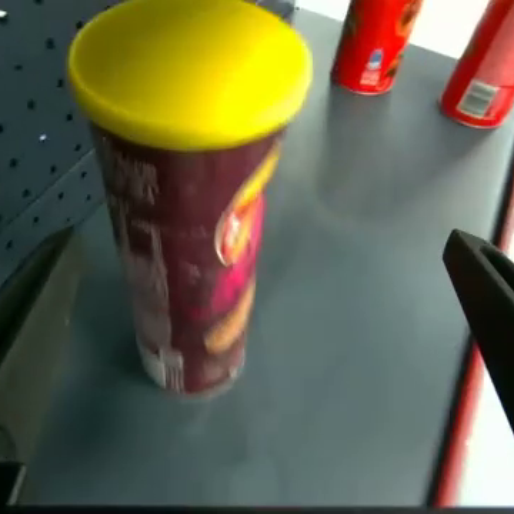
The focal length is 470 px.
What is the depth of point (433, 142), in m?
0.44
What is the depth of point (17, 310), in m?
0.09
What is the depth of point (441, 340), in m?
0.31
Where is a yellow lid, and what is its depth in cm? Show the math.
Position in the image: (190, 69)
Opposite edges: (69, 74), (310, 74)
Size in pixels = 310 - 69 = 241 px
Real size: about 6.8 cm
Distance from the camera = focal length * real size / size in pixels = 470 * 6.8 / 241 = 13.3 cm
